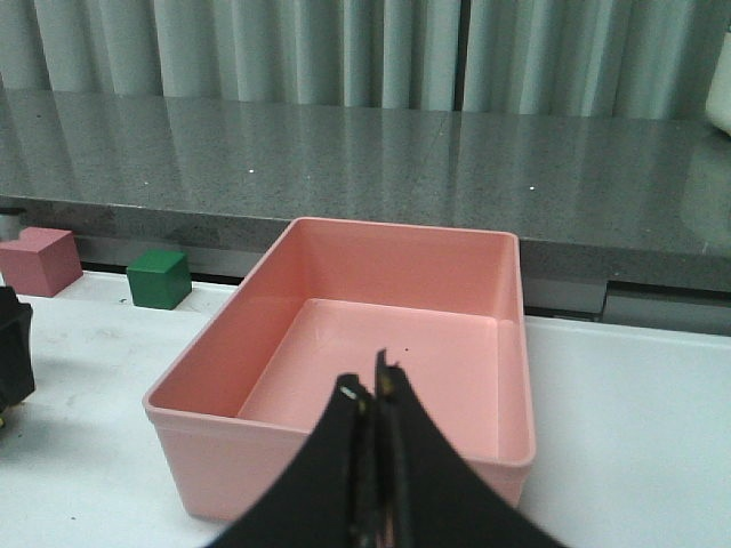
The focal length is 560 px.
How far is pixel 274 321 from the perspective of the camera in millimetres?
554

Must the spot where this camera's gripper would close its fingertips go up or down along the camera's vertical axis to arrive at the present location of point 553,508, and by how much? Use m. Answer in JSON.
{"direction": "down", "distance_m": 0.144}

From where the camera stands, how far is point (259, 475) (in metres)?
0.354

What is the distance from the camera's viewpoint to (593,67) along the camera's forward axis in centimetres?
107.8

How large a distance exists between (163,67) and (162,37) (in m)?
0.067

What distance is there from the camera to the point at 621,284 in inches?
23.72

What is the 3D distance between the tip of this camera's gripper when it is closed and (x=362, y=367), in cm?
42.7

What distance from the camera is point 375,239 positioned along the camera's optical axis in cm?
59.9

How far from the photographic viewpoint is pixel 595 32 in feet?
3.460

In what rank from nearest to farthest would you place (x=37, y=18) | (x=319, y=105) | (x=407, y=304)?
(x=407, y=304) < (x=319, y=105) < (x=37, y=18)

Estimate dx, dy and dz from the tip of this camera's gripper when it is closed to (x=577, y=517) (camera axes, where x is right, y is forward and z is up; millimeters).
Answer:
(147, 279, -147)

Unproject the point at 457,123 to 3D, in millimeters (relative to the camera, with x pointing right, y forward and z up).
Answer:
(177, 1046, 254)

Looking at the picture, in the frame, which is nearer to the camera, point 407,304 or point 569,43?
point 407,304

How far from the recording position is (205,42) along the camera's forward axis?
49.54 inches

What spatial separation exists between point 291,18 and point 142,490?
1006mm

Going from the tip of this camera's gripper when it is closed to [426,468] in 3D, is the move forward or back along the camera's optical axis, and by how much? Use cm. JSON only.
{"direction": "back", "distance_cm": 3.9}

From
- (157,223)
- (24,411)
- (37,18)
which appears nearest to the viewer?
(24,411)

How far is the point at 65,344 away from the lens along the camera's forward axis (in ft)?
1.916

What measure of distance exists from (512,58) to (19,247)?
0.920m

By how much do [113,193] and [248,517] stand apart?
717 mm

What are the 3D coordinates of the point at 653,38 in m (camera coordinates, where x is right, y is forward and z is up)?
(0.545, 1.060, 0.416)

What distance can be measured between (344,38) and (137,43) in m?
0.488

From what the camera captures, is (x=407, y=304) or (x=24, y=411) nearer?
(x=24, y=411)

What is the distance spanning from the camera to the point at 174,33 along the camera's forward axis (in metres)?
1.223

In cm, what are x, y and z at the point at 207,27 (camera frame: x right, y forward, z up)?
(-34.0, 124.7, 51.2)

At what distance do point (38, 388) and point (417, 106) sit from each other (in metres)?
0.925
